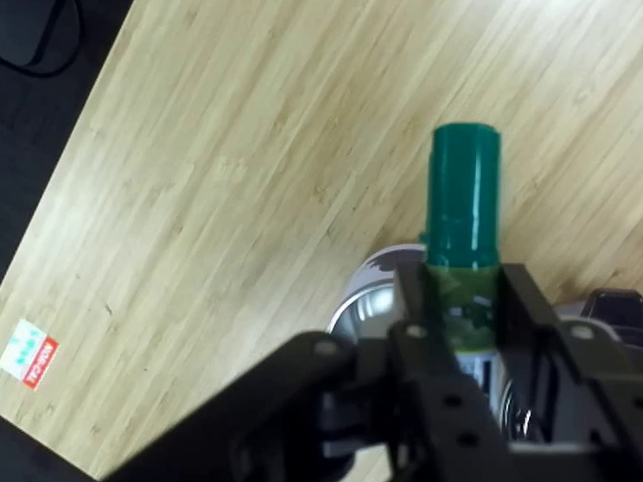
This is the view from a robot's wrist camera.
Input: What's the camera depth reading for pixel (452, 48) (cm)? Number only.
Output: 39.1
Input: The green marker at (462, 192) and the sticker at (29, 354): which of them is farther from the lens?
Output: sticker
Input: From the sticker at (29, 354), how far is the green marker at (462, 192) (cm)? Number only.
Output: 46.0
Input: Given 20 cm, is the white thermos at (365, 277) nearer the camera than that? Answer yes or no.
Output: No
